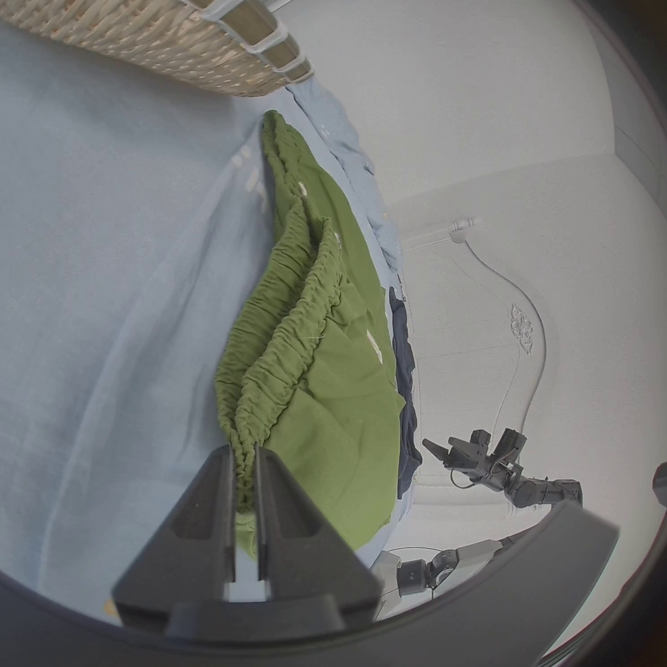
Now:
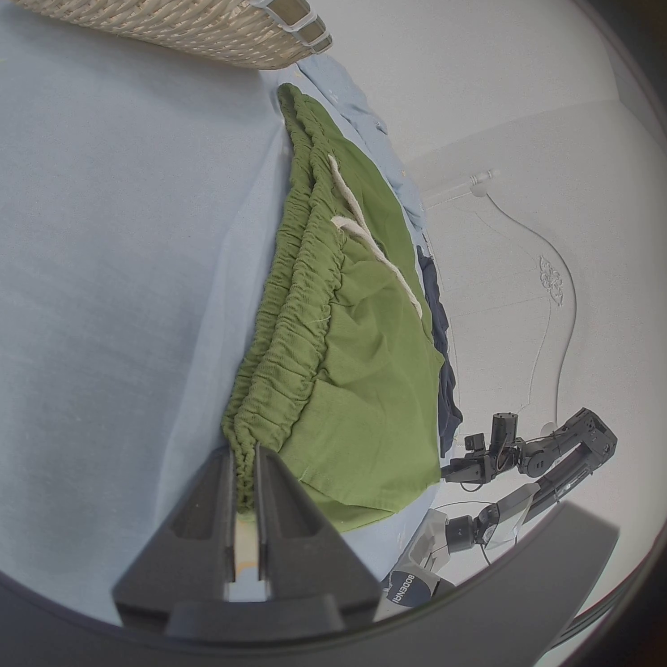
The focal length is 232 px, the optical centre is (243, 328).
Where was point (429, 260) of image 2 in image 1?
[401, 302]
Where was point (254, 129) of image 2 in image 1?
[210, 160]
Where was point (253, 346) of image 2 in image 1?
moved
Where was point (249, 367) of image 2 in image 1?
moved
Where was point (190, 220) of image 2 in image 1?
[90, 274]
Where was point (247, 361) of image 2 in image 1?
moved
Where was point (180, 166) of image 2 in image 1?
[93, 206]
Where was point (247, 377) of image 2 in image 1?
moved
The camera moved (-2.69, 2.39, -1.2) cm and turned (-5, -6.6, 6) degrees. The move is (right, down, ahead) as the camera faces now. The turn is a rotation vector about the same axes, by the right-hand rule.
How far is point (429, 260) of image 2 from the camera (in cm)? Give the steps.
Same point in image 1: (401, 302)
Lens distortion: too large to triangulate
Depth: about 60.9 cm
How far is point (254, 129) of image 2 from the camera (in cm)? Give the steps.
Same point in image 1: (210, 160)
Lens distortion: too large to triangulate
Depth: about 13.4 cm
